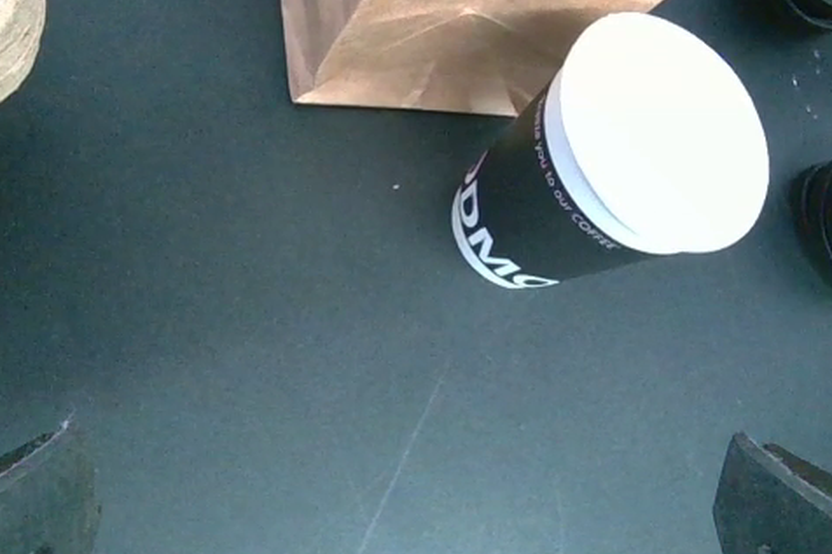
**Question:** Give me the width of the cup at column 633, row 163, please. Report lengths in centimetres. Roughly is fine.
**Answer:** ~8 cm

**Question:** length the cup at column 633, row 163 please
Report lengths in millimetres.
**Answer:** ~115 mm

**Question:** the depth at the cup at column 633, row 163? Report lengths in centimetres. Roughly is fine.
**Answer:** ~22 cm

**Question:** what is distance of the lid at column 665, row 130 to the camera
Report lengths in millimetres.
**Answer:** ~232 mm

